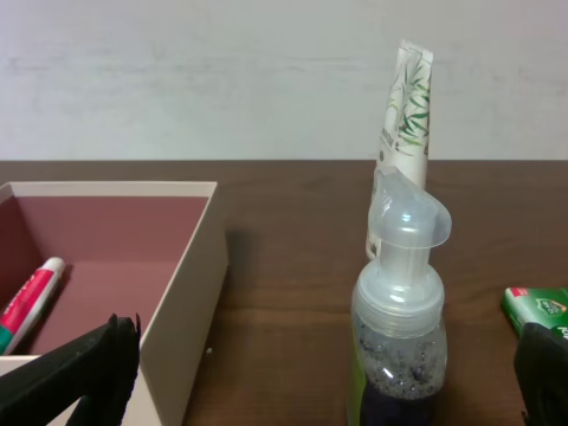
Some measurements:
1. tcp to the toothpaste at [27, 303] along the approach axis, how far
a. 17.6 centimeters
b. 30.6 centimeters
a.
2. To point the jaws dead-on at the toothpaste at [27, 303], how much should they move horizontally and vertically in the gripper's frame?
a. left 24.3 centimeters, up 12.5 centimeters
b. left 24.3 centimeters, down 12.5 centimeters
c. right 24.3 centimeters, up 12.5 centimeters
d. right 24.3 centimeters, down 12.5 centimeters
b.
